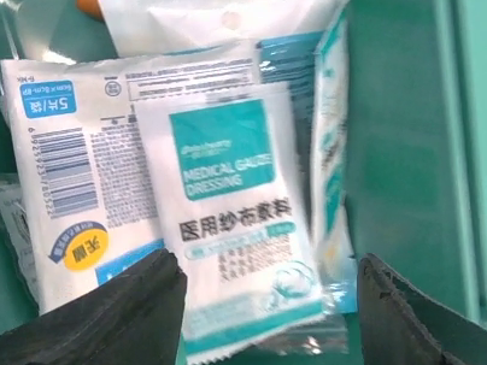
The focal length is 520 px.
Operator: What's the minimum gripper opening that fits around the gauze dressing packet at column 218, row 143?
Robot: 5 centimeters
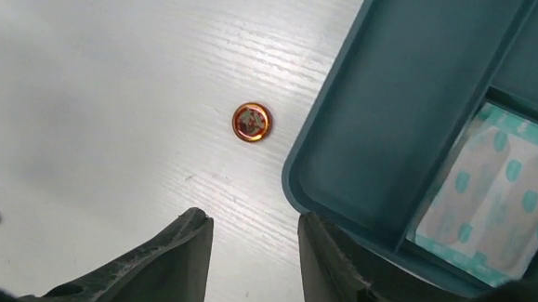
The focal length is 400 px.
Operator: What's the minimum gripper opening that fits around the small round orange tin?
Robot: 3 centimeters
